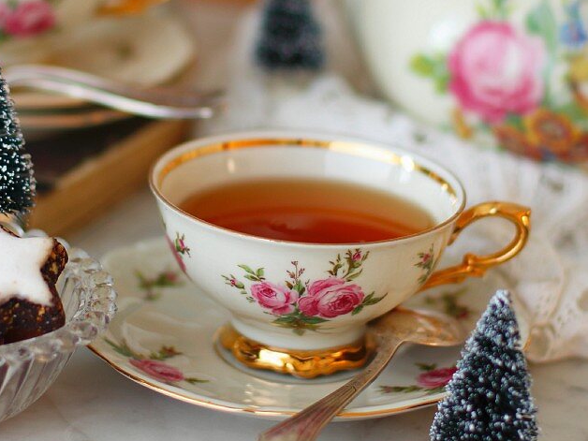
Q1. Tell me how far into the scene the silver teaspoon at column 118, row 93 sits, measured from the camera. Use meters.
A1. about 0.675m

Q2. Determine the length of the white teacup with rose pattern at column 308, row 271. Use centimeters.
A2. about 11.4cm

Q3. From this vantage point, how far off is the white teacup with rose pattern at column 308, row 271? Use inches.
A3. about 21.2in

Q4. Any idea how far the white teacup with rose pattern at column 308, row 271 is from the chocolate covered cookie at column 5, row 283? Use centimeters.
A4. about 9.4cm

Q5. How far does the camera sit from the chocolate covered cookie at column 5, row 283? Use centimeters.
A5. about 52.3cm

